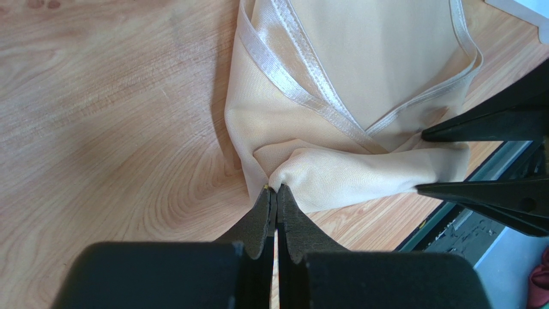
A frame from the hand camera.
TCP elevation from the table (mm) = 24
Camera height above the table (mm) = 143
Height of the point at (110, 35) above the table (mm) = 0
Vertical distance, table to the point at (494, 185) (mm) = 77
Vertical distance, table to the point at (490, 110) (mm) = 59
